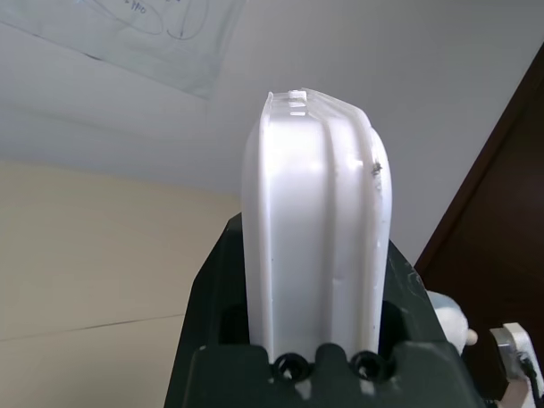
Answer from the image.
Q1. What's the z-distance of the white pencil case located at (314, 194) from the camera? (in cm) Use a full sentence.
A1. In this image, the depth of the white pencil case located at (314, 194) is roughly 7.1 centimeters.

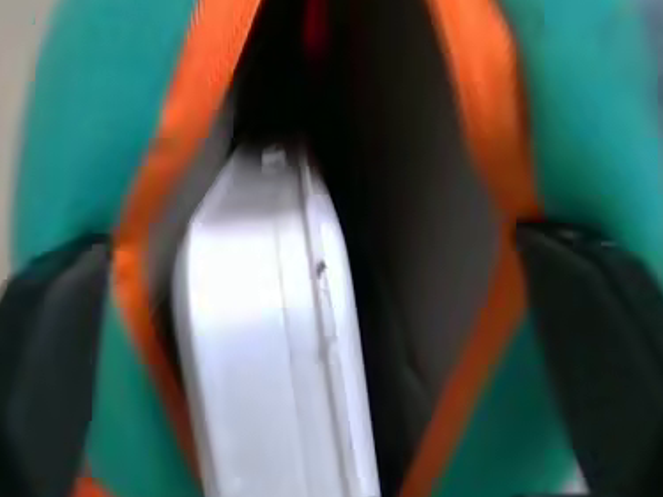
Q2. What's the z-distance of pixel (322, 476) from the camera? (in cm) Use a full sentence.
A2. In this image, the depth of pixel (322, 476) is roughly 13.6 centimeters.

